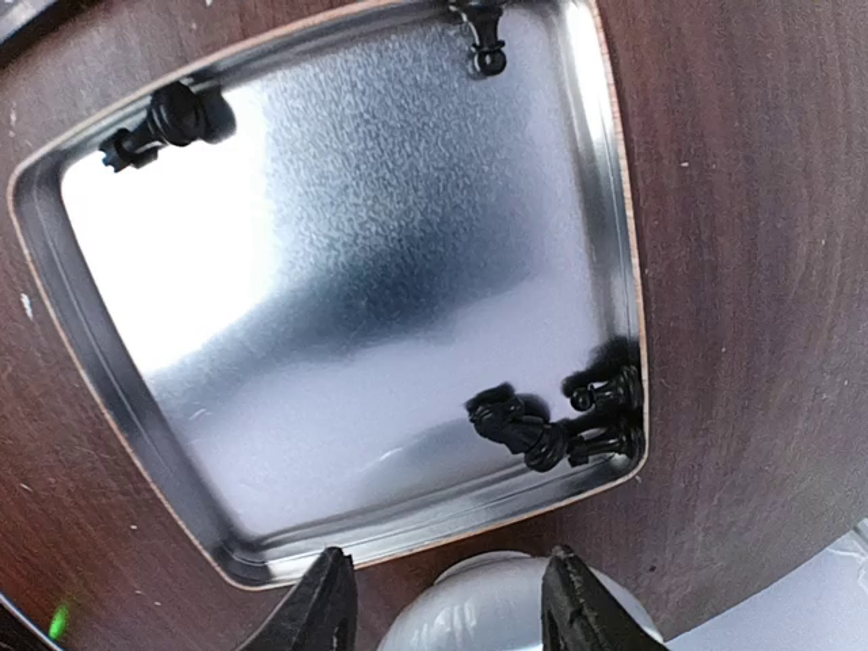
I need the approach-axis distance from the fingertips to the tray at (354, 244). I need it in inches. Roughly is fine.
Still 2 in.

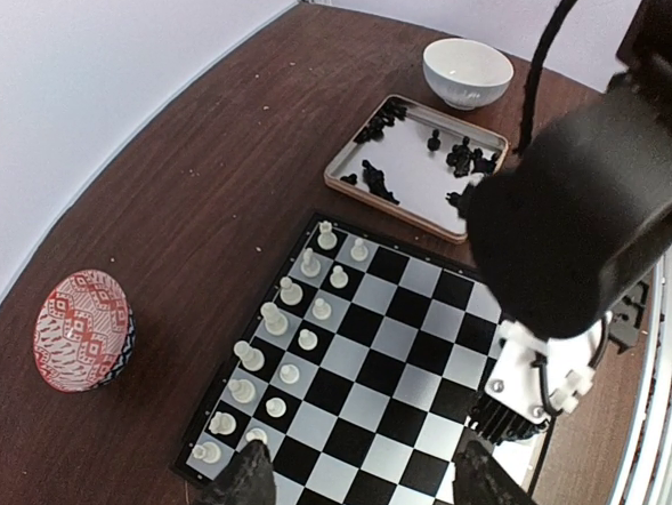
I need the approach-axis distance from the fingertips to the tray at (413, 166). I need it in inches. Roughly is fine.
Still 15 in.

